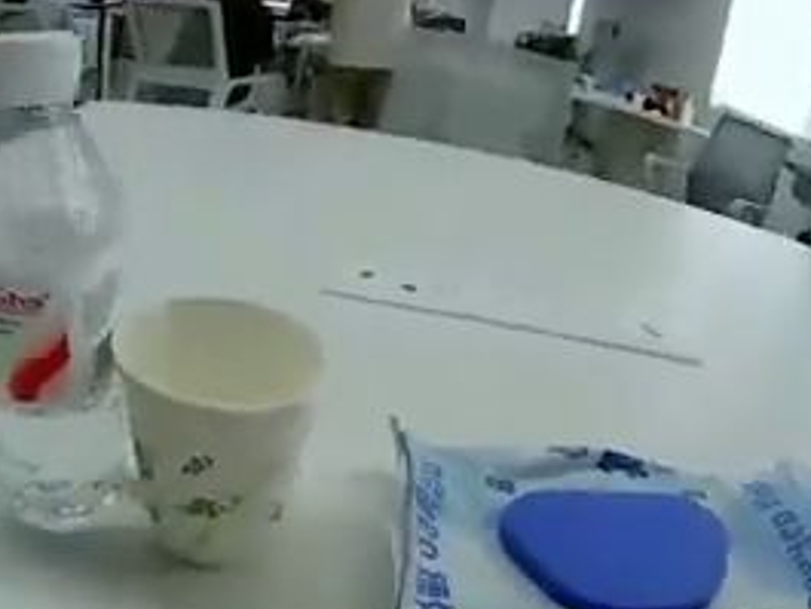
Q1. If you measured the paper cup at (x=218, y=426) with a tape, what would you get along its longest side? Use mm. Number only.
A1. 89

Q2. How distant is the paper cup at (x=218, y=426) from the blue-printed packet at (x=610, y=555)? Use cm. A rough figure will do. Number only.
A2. 17

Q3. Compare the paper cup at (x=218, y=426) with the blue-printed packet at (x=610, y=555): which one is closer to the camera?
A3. paper cup

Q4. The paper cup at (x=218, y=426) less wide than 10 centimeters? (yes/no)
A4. yes

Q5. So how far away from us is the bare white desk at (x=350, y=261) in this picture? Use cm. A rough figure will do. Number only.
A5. 49

